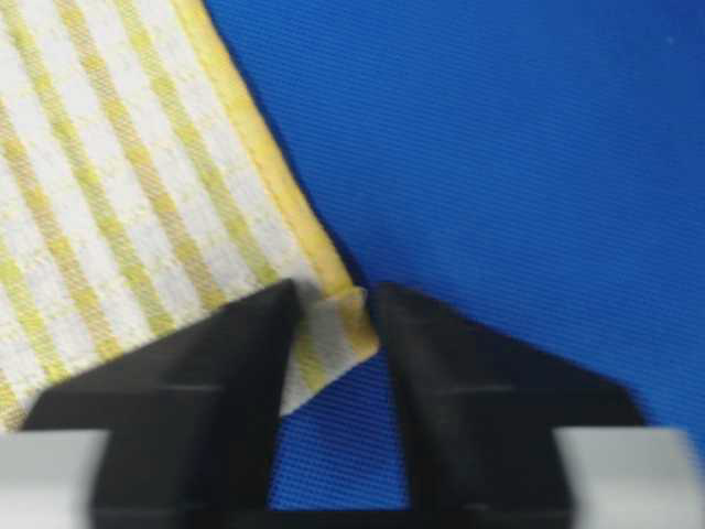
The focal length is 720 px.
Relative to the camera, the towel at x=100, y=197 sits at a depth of seven inches.
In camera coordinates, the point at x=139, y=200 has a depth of seven inches.
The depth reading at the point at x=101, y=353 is seven inches.
